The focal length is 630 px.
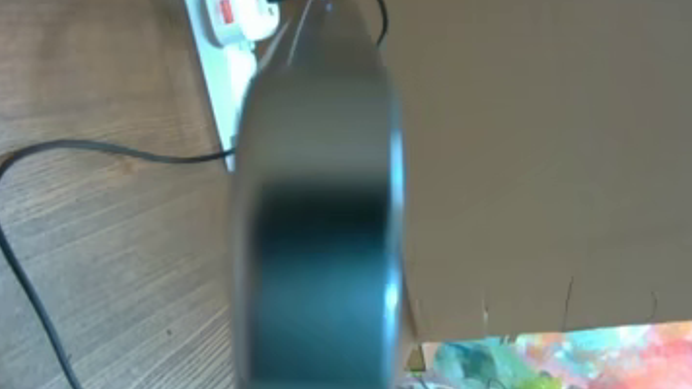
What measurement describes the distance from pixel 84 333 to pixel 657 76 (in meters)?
0.725

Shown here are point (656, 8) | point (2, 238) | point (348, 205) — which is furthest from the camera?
point (656, 8)

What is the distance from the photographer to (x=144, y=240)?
0.407 m

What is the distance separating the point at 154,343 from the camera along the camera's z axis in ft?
1.311

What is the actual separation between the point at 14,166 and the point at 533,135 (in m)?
0.676

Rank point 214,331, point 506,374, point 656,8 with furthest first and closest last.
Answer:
point 506,374
point 656,8
point 214,331

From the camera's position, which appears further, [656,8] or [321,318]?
[656,8]

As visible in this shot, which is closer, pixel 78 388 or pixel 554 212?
pixel 78 388

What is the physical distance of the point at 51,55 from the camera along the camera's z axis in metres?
0.356

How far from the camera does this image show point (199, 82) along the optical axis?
49.4 centimetres

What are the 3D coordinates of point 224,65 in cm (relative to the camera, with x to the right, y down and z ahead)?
(-9.6, -10.1, 49.8)

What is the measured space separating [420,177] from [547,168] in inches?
6.74

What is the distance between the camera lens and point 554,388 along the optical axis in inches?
98.62

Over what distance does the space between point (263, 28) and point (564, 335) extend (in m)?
2.258

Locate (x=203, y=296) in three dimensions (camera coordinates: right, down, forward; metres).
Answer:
(-0.106, 0.075, 0.458)

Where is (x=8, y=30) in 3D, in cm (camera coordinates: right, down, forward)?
(-17.8, -8.7, 33.1)

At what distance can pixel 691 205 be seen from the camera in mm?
819

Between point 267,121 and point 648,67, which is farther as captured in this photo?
point 648,67

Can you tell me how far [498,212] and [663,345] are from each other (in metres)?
1.844

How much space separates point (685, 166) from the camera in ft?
2.654

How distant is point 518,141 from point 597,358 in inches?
74.20

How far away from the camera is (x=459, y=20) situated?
836 millimetres

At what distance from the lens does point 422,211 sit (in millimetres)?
921
